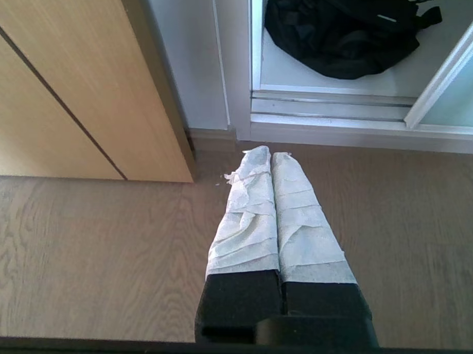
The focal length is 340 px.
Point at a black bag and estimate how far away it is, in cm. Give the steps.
Pixel: (346, 26)
Edges: (268, 31), (417, 31)
Size in pixels = 417 − 268 = 149 px
True size ≈ 35.4 cm
Distance from the camera = focal length × true size ÷ size in pixels = 340 × 35.4 ÷ 149 = 80.8 cm
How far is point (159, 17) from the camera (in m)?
0.481
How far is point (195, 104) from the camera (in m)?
0.676
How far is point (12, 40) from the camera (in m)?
0.383
